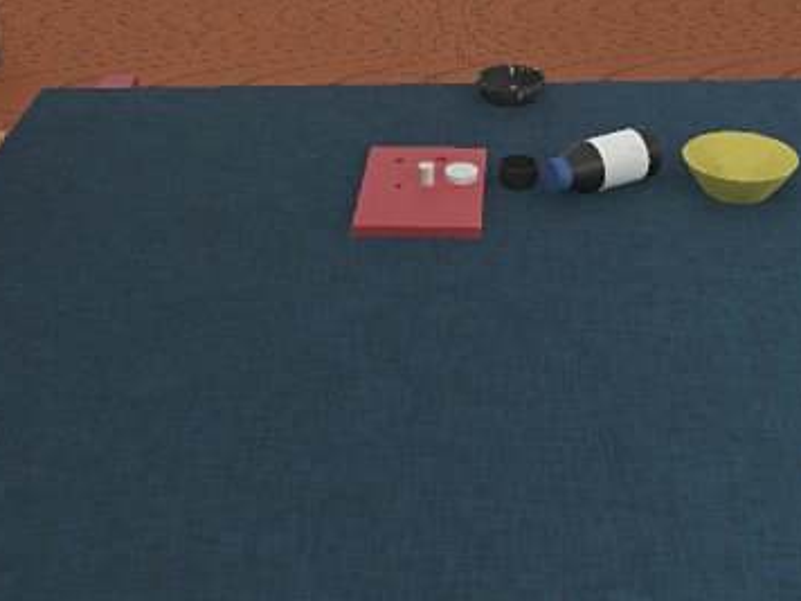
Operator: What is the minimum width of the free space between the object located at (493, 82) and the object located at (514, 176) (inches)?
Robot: 5.8 inches
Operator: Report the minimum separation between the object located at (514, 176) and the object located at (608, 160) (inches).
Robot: 0.4 inches
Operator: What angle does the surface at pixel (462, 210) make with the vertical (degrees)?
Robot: 90°
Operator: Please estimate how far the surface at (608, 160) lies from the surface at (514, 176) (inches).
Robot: 3.4 inches
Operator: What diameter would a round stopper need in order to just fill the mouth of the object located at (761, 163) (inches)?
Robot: 3.9 inches
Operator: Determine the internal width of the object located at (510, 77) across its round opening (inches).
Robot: 2.6 inches
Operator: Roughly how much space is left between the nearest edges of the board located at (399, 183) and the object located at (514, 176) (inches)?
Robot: 0.5 inches
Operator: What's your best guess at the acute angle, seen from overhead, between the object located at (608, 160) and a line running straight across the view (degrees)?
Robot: 27°
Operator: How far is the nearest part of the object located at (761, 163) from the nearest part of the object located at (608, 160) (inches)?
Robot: 0.8 inches
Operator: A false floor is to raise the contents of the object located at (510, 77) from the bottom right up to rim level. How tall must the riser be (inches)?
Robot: 0.8 inches
